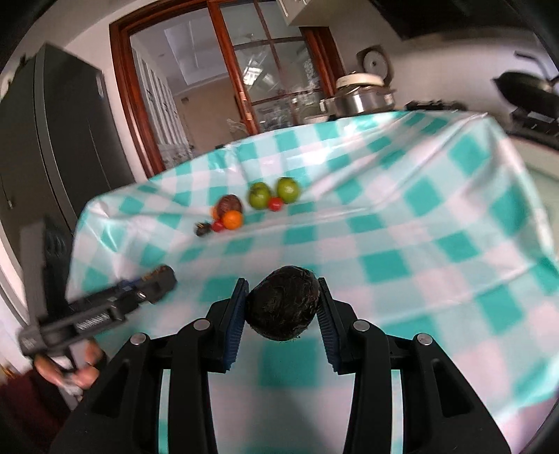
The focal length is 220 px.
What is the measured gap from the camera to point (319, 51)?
1.227 m

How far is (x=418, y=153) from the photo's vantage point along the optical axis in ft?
0.987

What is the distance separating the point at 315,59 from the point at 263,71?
424 millimetres

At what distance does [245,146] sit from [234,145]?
0.031 meters

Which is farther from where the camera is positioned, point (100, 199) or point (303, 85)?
point (303, 85)

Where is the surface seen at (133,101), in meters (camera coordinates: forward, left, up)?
(0.986, 0.991, 0.875)

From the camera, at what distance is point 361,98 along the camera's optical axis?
88.0 cm

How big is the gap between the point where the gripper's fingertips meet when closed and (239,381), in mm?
113

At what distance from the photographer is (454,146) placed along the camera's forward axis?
243 mm

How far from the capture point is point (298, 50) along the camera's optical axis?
1.246m

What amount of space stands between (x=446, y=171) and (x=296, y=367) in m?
0.346

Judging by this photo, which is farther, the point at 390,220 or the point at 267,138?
the point at 267,138

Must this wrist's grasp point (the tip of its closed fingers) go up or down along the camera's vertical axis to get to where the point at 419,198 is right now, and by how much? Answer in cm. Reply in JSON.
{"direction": "up", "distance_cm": 9.2}

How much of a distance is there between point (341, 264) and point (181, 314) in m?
0.229

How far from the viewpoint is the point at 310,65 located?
1351 millimetres

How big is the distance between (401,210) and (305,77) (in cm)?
162.8

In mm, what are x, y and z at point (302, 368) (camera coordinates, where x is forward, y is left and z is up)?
(161, -18, -120)

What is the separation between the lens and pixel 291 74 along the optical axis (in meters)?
1.369

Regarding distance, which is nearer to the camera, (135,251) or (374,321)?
(374,321)

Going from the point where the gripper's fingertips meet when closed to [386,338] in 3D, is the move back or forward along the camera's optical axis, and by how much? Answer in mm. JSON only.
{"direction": "back", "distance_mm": 63}

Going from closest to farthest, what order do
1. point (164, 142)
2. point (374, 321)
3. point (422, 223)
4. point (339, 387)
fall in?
point (339, 387) → point (374, 321) → point (422, 223) → point (164, 142)

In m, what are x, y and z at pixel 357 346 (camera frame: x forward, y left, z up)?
(0.068, -0.028, -0.043)

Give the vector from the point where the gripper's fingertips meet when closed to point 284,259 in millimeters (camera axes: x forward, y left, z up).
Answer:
(187, -4, -3)

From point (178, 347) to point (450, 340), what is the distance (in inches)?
8.13

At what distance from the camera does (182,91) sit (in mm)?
3223

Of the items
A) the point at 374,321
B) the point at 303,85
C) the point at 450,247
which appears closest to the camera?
the point at 374,321

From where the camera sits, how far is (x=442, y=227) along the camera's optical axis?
0.256m
